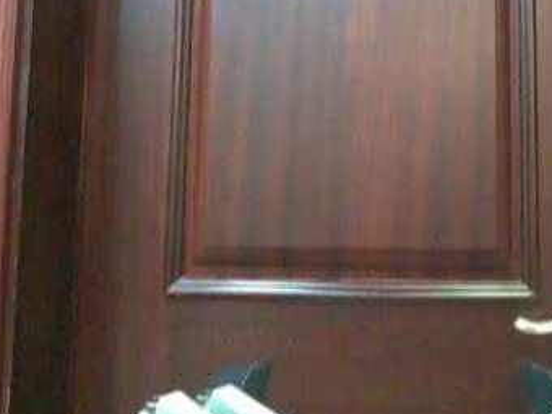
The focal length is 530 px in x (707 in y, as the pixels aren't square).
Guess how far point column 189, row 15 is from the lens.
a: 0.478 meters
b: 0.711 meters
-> b
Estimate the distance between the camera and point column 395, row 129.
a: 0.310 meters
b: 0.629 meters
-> b
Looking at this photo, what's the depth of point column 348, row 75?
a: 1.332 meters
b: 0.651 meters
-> b
